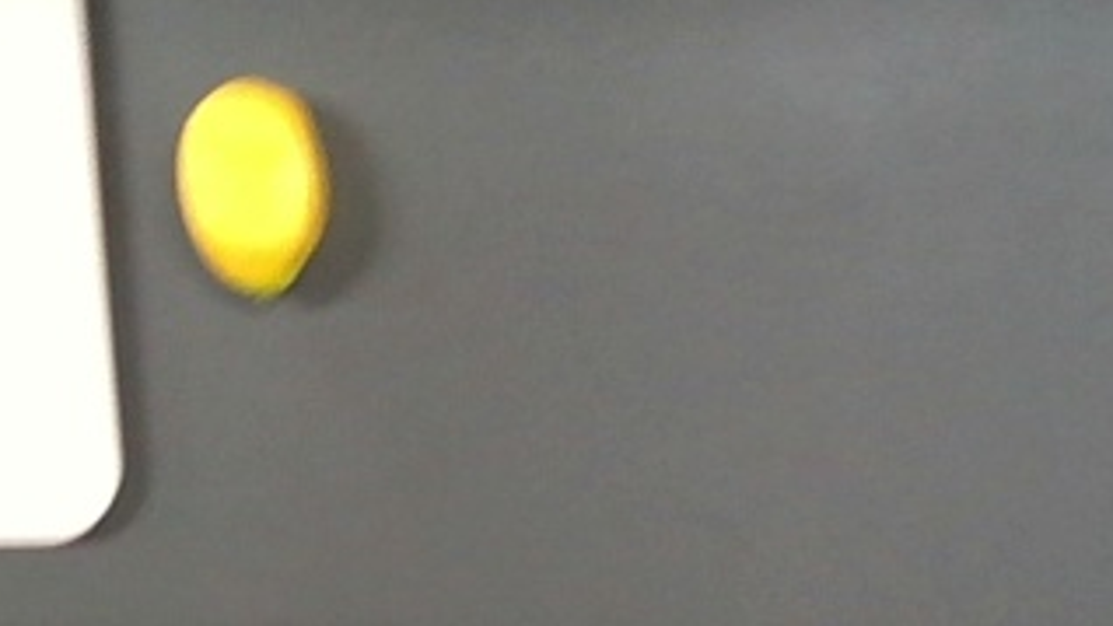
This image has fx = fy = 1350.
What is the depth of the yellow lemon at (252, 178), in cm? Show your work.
Real size ≈ 8.6 cm
Endpoints: (252, 78), (252, 295)
Size in pixels = 295 - 78 = 217 px
Depth = focal length · real size / size in pixels = 1350 · 8.6 / 217 = 53.5 cm
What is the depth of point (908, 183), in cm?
56.5
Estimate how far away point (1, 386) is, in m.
0.587
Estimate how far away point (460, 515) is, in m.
0.595
